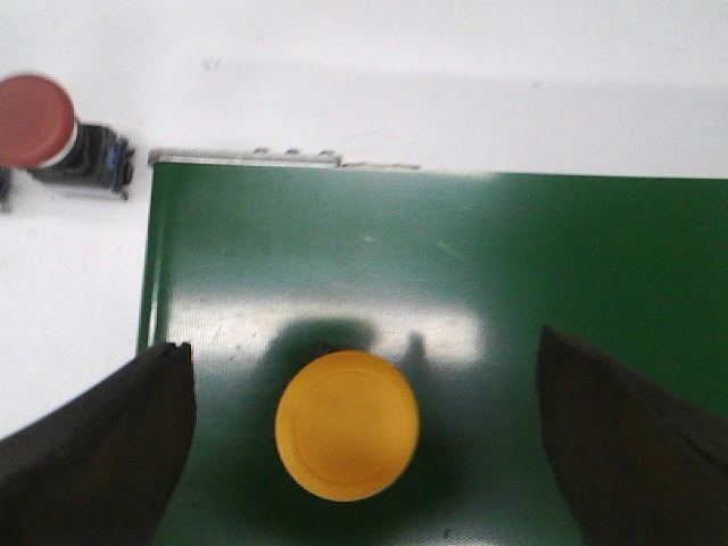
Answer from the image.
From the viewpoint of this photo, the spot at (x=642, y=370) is 8.9 in away.
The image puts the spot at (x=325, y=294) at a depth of 8.9 in.
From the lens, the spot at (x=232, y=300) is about 8.8 in away.
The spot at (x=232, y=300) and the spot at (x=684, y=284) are 7.3 in apart.
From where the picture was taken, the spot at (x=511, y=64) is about 12.4 in away.
